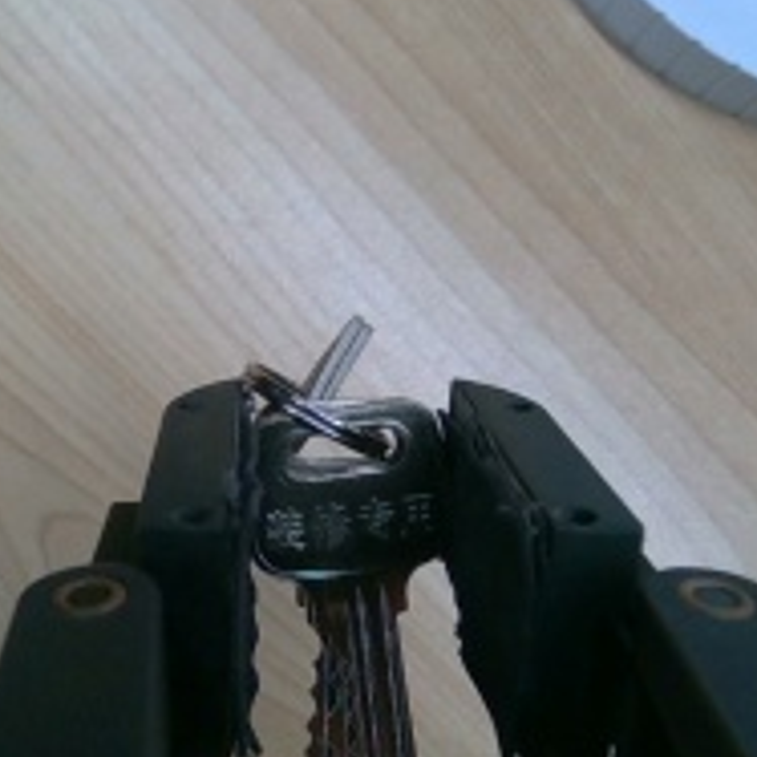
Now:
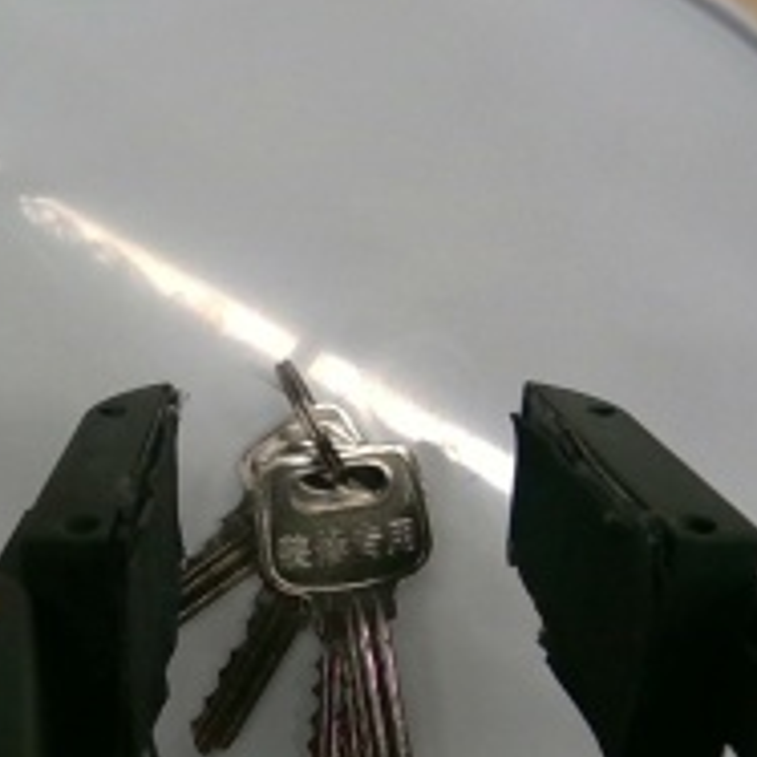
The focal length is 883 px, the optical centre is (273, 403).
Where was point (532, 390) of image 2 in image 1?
on the gripper
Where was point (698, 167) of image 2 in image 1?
out of view
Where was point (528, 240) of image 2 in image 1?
out of view
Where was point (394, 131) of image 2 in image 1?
out of view
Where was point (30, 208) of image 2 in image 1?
out of view
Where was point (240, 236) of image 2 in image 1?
out of view
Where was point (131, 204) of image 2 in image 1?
out of view
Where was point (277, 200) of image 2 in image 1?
out of view
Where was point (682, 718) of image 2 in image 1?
on the gripper
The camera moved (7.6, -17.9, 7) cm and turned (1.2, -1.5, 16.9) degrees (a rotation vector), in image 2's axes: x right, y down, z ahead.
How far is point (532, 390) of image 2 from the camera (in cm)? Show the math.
In image 1: it moves with the camera, so can't triangulate
Estimated depth ≈ 10.1 cm
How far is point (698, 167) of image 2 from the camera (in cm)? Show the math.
In image 1: out of view, so can't triangulate
Estimated depth ≈ 14.5 cm
